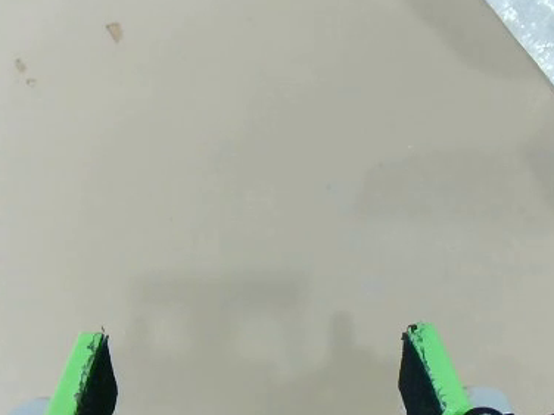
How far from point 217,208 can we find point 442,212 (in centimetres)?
10.9

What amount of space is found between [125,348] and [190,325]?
36 millimetres

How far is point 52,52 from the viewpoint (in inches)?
10.99

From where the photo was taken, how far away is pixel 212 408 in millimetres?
244

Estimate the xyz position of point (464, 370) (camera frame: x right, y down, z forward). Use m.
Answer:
(0.090, 0.077, 0.236)

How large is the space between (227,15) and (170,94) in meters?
0.05

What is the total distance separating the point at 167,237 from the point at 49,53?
0.430 feet

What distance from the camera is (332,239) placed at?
0.25 m

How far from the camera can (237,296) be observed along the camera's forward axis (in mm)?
251

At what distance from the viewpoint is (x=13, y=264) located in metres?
0.26

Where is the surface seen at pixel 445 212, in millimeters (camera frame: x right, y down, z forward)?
(81, 2, 247)

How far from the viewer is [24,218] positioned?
0.875ft

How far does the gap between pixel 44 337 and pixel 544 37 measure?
31.1cm

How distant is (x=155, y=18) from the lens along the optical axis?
275 millimetres

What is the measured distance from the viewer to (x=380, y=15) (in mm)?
263

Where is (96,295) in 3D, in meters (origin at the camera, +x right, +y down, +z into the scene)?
(-0.092, 0.044, 0.257)

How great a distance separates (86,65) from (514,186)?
23.5cm

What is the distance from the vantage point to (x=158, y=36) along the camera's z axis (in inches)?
10.77
